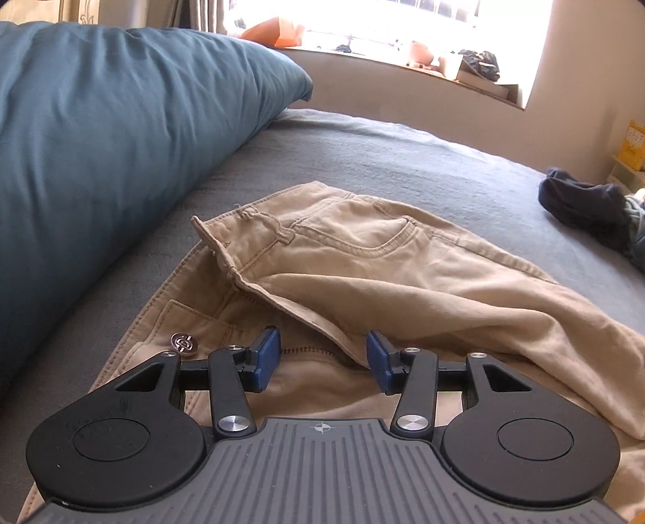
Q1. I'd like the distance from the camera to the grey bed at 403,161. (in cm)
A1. 44cm

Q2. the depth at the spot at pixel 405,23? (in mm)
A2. 1380mm

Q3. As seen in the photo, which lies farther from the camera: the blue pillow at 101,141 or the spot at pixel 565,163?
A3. The spot at pixel 565,163

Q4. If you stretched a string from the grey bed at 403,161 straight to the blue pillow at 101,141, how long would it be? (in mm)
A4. 405mm

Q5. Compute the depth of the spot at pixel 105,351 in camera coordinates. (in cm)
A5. 14cm

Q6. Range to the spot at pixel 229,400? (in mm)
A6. 72mm

